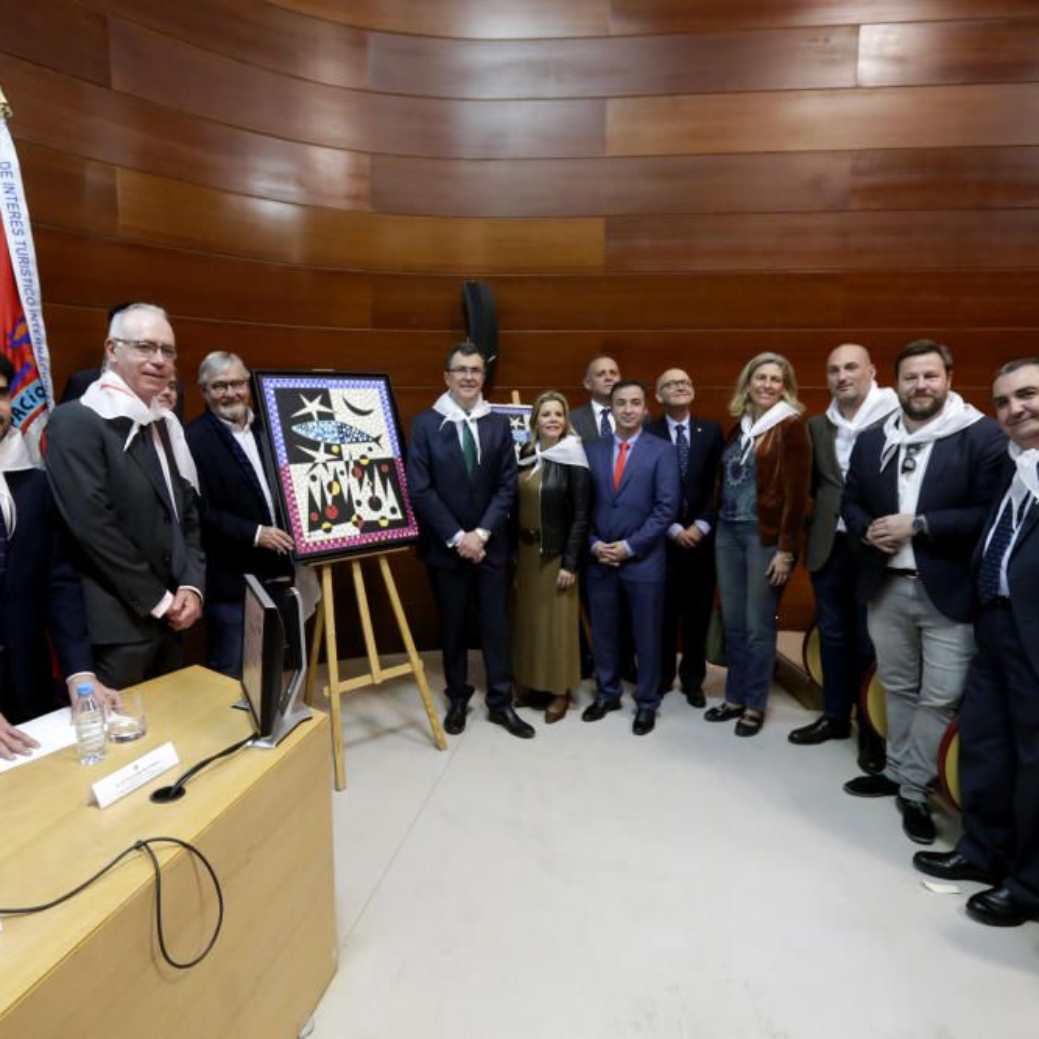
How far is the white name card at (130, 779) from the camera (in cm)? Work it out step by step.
Endpoints: (93, 799), (176, 751)
Real size ~ 17.7 cm
Apparent size = sqrt((176 - 93)**2 + (799 - 751)**2) = 96 px
Focal length ~ 690 px
Depth = focal length * real size / apparent size = 690 * 17.7 / 96 = 127.2 cm
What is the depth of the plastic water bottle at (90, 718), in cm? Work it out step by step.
Endpoints: (84, 680), (95, 764)
Real size ~ 16.7 cm
Apparent size = sqrt((95 - 84)**2 + (764 - 680)**2) = 85 px
Depth = focal length * real size / apparent size = 690 * 16.7 / 85 = 135.6 cm
